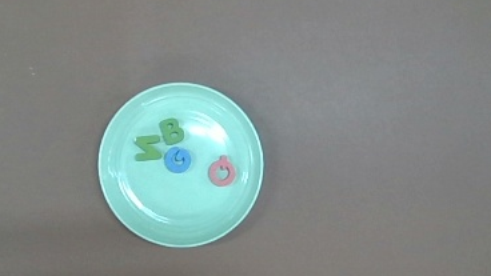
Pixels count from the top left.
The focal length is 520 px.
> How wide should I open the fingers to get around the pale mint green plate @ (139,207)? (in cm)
20.1 centimetres.
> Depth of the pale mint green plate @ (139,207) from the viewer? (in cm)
63.7 centimetres.
